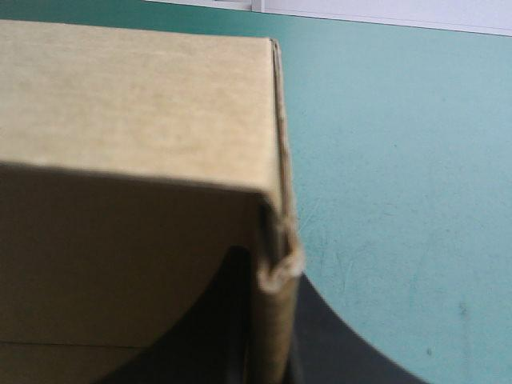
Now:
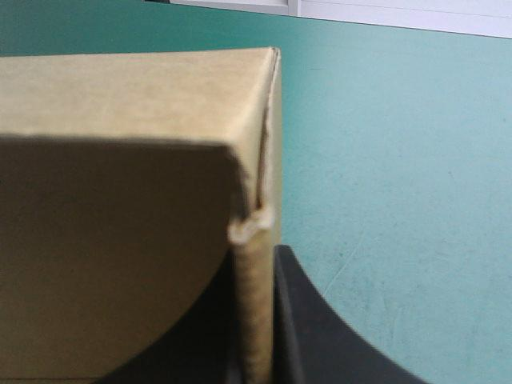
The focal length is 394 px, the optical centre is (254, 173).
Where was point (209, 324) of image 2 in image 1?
on the gripper
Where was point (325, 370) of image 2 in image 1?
on the gripper
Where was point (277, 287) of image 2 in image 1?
on the gripper
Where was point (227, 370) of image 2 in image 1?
on the gripper
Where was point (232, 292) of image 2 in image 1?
on the gripper
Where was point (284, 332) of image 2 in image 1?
on the gripper
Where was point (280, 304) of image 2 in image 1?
on the gripper
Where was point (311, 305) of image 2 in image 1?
on the gripper
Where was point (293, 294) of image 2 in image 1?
on the gripper
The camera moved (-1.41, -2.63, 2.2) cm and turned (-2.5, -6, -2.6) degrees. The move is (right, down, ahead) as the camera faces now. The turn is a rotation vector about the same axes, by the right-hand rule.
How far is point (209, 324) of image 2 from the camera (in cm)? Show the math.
Match in image 1: it moves with the camera, so can't triangulate
Estimated depth ~ 7.8 cm
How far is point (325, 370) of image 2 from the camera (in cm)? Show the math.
Match in image 1: it moves with the camera, so can't triangulate
Estimated depth ~ 6.2 cm
